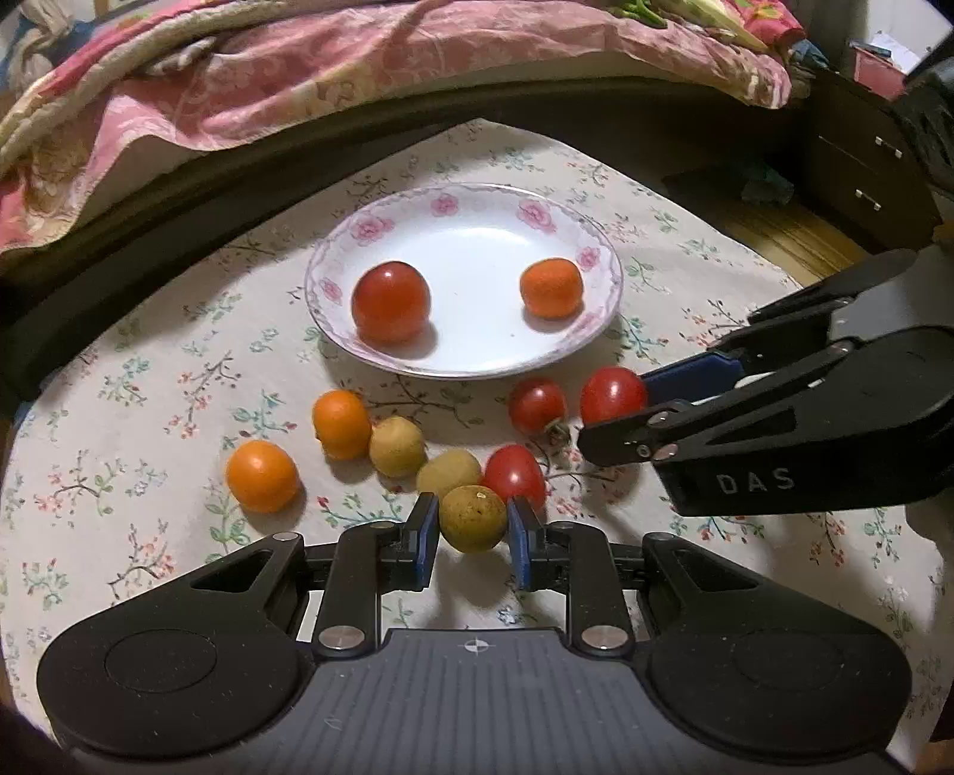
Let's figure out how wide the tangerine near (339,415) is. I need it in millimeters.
I'd put it at 25 millimeters.

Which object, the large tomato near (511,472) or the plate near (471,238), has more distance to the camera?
The farther one is the plate.

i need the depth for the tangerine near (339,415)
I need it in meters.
The camera is 0.19 meters from the tangerine near (339,415).

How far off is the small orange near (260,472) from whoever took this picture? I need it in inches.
7 inches from the camera.

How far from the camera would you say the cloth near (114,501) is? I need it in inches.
7 inches, roughly.

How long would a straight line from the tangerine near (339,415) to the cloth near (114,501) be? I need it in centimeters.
Just about 15 centimeters.

